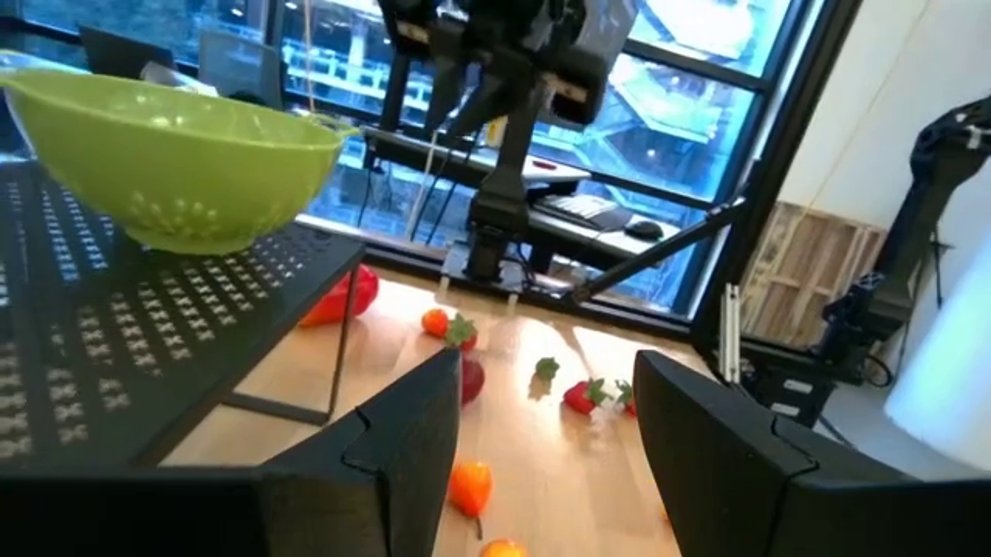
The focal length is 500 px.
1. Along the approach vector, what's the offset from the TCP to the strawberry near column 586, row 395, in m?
0.343 m
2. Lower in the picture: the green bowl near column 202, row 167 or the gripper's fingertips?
the gripper's fingertips
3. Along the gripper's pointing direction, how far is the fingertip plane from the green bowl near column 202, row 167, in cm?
12.0 cm
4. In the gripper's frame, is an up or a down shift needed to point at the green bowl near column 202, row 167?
up
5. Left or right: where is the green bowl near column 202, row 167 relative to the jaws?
left
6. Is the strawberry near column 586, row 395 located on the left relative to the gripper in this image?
no
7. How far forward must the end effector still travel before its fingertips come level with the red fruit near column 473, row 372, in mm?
312 mm
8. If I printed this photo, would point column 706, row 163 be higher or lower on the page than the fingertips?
higher
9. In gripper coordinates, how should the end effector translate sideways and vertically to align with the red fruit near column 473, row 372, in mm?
36 mm left, 180 mm down
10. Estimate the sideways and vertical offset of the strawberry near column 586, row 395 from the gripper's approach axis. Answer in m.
0.076 m right, 0.225 m down
